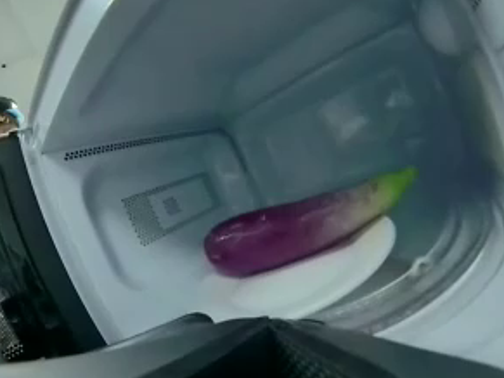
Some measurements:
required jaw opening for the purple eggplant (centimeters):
3.4
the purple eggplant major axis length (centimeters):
13.4
